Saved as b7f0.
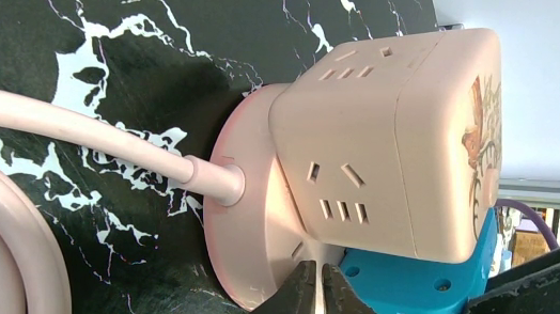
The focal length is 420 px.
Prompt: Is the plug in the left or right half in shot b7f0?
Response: Right

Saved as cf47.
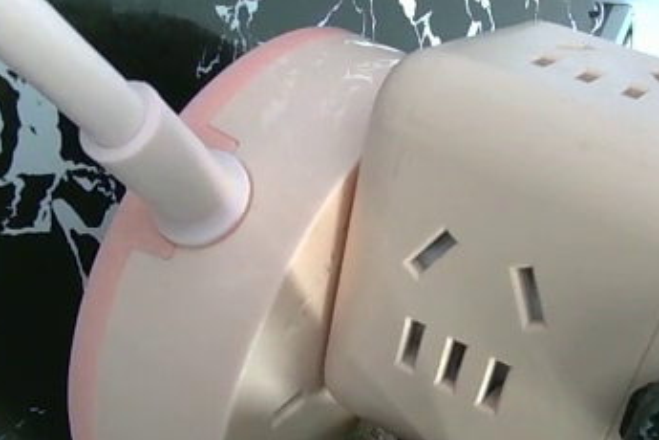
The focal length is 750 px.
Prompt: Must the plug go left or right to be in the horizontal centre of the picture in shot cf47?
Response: Left

